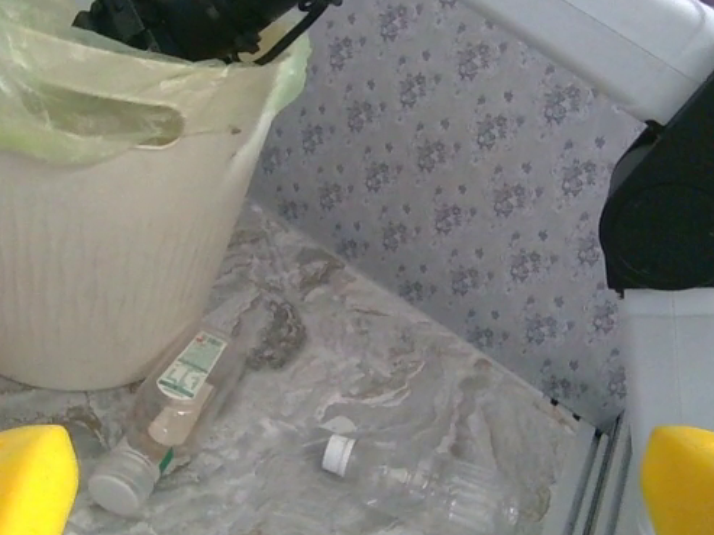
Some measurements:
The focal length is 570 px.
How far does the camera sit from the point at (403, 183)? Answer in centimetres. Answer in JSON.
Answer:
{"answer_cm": 77.2}
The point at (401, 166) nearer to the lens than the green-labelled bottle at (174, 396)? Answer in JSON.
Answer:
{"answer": false}
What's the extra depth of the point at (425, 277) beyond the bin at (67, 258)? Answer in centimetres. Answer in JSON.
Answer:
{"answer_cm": 42.1}
